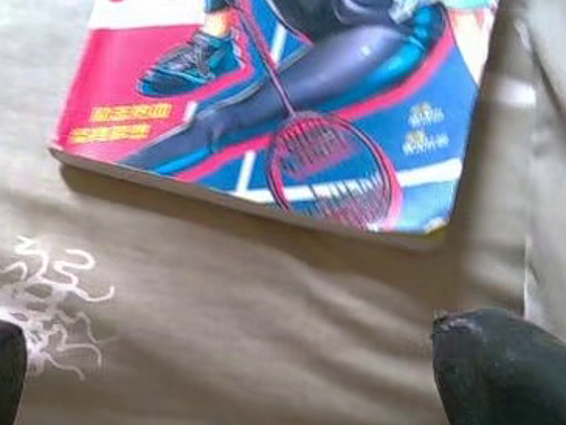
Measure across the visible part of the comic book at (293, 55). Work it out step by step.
True size ≈ 12.0 cm
Edge pixels: (93, 11), (476, 96)
Size in pixels = √((476 - 93)² + (96 - 11)²) = 392 px
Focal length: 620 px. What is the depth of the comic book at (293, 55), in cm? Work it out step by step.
Distance = focal length · true size / size in pixels = 620 · 12.0 / 392 = 19.0 cm
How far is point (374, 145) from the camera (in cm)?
18.4
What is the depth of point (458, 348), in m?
0.09
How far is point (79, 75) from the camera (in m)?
0.19
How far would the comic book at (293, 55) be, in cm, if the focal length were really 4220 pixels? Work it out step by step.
Distance = focal length · true size / size in pixels = 4220 · 12.0 / 392 = 129.2 cm
